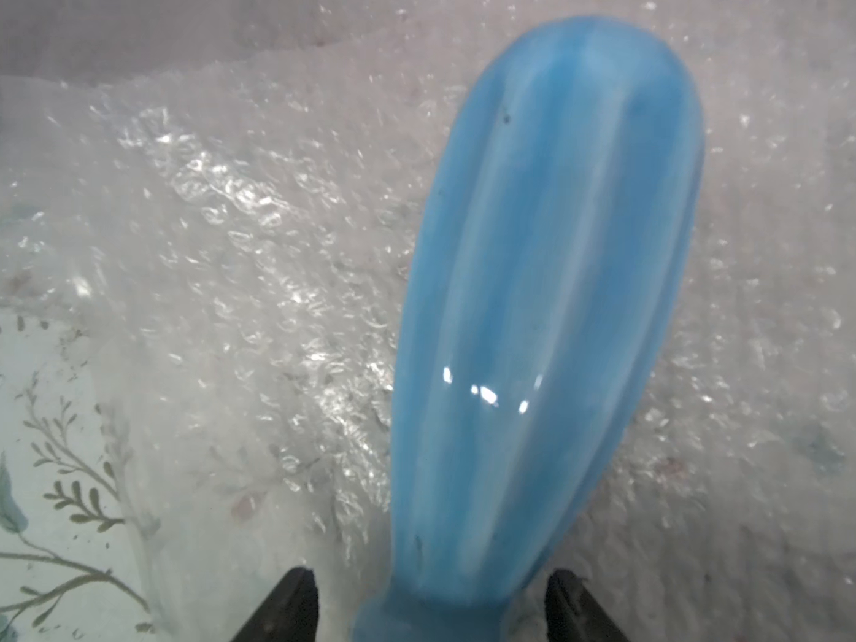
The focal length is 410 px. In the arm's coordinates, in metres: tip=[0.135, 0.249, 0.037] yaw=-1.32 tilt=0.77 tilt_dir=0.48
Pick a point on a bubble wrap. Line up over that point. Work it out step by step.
Bubble wrap: pixel (797, 538)
Spot straight below the gripper: (448, 577)
Error right in the image ≈ 0.089 m
Error up in the image ≈ 0.011 m
Image right, in the arm's axes = (cos(yaw), sin(yaw)) = (cos(-1.32), sin(-1.32)) = (0.248, -0.969)
Image up, in the arm's axes = (-sin(yaw), cos(yaw)) = (0.969, 0.248)
Move = error right × image right + error up × image up = 0.089 × (0.248, -0.969) + 0.011 × (0.969, 0.248) = (0.033, -0.084) m
New position = tip + move = (0.135, 0.249) + (0.033, -0.084) = (0.168, 0.165) m
Distance to move = √(0.033² + (-0.084)²) = 0.090 m
Lined up to begin with (within 0.02 m)? 0.090 ≥ 0.02, so no
